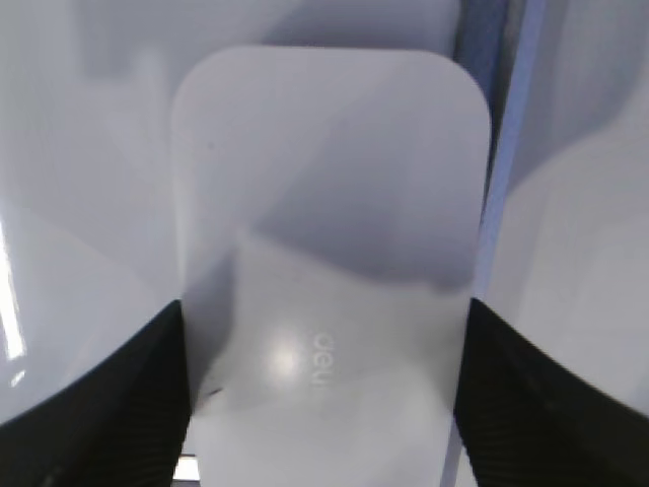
| the white eraser at pixel (329, 232) distance from viewpoint | 10 cm |
| Euclidean point (191, 447)–the white eraser at pixel (329, 232) | 10 cm |
| point (568, 116) ↔ point (235, 115) distance | 9 cm |
| point (235, 115) camera range | 9 cm |
| depth at point (203, 124) | 9 cm |
